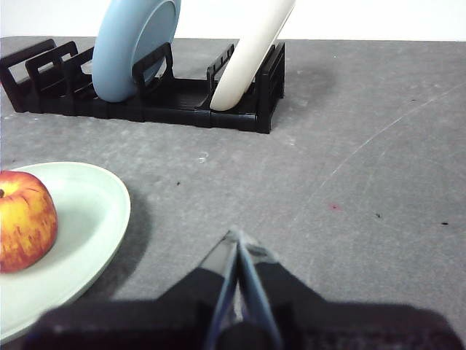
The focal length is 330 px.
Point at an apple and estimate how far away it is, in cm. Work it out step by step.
Position in the image: (24, 219)
Edges: (29, 173), (29, 266)
Apparent size = 266 − 173 = 93 px
True size ≈ 7.2 cm
Depth = focal length × true size / apparent size = 330 × 7.2 / 93 = 25.5 cm
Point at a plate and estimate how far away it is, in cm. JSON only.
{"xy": [87, 219], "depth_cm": 30.8}
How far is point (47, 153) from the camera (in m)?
0.41
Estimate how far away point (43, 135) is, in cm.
44.1
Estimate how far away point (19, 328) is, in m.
0.20
